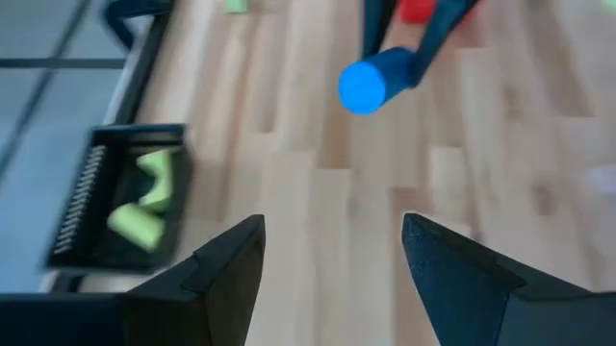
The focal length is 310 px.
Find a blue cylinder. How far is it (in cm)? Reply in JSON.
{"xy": [375, 78], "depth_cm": 17.0}
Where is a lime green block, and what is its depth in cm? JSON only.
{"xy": [140, 226], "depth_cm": 32.0}
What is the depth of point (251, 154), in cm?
37.1
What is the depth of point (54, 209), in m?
1.366
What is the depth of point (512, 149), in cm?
33.9
